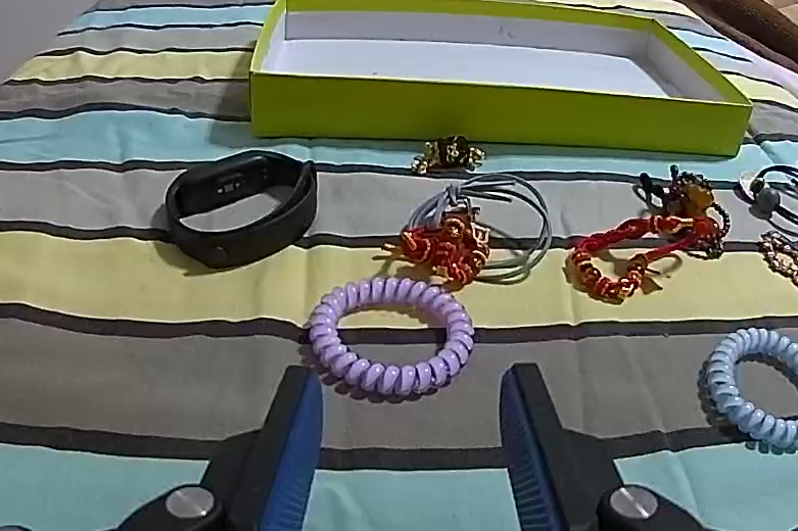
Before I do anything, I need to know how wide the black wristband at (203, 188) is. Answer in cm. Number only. 6.4
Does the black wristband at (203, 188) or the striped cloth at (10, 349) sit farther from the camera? black wristband
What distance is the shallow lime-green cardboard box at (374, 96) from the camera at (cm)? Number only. 29.9
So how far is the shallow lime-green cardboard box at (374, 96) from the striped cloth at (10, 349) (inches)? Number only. 7.8
